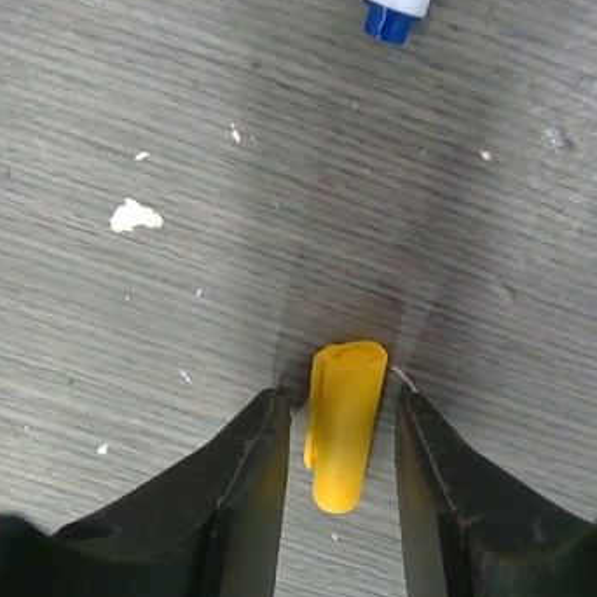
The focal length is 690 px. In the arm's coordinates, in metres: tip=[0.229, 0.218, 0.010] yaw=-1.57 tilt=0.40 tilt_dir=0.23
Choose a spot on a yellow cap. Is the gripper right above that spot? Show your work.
Yellow cap: at (346, 388)
Where the gripper would land: (340, 404)
Offset right in the image ≈ 0.002 m
Offset up in the image ≈ 0.008 m
Image right, in the arm's axes = (cos(yaw), sin(yaw)) = (cos(-1.57), sin(-1.57)) = (0.001, -1.000)
Image up, in the arm's axes = (-sin(yaw), cos(yaw)) = (1.000, 0.001)
Move = offset right × image right + offset up × image up = 0.002 × (0.001, -1.000) + 0.008 × (1.000, 0.001) = (0.008, -0.002) m
Target = tip + move = (0.229, 0.218) + (0.008, -0.002) = (0.237, 0.216) m
Length of the move = √(0.008² + (-0.002)²) = 0.008 m
Lined up (within 0.02 m)? 0.008 < 0.02, so yes
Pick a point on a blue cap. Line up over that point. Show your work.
Blue cap: at (384, 25)
Where the gripper would land: (340, 404)
Offset right in the image ≈ 0.009 m
Offset up in the image ≈ 0.076 m
Image right, in the arm's axes = (cos(yaw), sin(yaw)) = (cos(-1.57), sin(-1.57)) = (0.001, -1.000)
Image up, in the arm's axes = (-sin(yaw), cos(yaw)) = (1.000, 0.001)
Move = offset right × image right + offset up × image up = 0.009 × (0.001, -1.000) + 0.076 × (1.000, 0.001) = (0.076, -0.009) m
Target = tip + move = (0.229, 0.218) + (0.076, -0.009) = (0.305, 0.209) m
Length of the move = √(0.076² + (-0.009)²) = 0.077 m
Lined up before moving (within 0.02 m)? 0.077 ≥ 0.02, so no
